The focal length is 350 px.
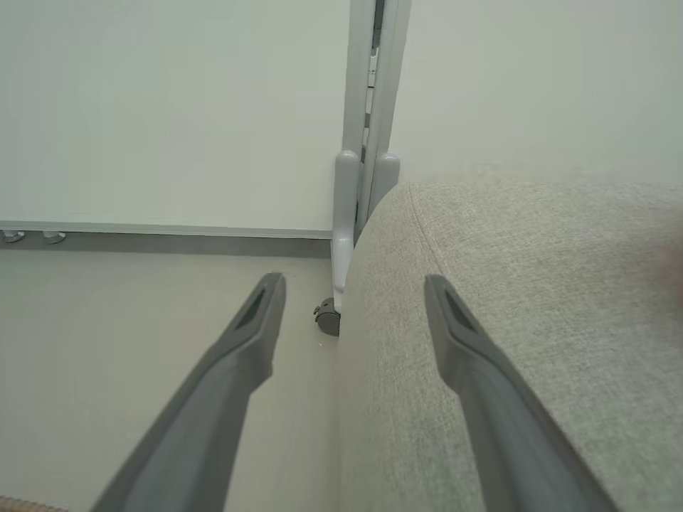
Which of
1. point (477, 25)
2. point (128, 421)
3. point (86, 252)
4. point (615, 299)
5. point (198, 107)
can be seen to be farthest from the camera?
point (86, 252)

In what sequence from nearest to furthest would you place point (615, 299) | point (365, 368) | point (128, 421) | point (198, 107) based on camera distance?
point (615, 299)
point (365, 368)
point (128, 421)
point (198, 107)

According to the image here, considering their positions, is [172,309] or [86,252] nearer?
[172,309]

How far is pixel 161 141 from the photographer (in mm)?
548

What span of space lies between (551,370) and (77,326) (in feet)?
2.118

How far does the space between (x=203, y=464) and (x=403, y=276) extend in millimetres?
167

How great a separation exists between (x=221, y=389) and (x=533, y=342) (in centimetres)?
12.3

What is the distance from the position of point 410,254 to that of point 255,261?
20.26 inches

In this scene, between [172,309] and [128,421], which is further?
[172,309]

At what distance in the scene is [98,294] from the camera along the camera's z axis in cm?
59.4

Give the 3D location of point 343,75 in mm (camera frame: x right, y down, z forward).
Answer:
(2, -264, 505)

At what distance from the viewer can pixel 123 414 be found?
435mm

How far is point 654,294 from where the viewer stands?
0.470 ft

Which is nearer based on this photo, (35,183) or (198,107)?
(198,107)

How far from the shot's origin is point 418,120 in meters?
0.544

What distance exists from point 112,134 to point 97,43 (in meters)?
0.128

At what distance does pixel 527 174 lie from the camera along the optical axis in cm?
24.6

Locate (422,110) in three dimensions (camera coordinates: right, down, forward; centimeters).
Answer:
(12.5, -22.4, 53.5)

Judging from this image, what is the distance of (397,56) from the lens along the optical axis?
49.2cm

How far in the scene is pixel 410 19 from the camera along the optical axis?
466 mm

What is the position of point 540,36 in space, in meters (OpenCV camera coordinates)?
(0.280, -0.309, 0.480)

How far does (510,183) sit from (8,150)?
2.399 feet

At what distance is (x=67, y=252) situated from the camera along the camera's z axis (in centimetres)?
67.9
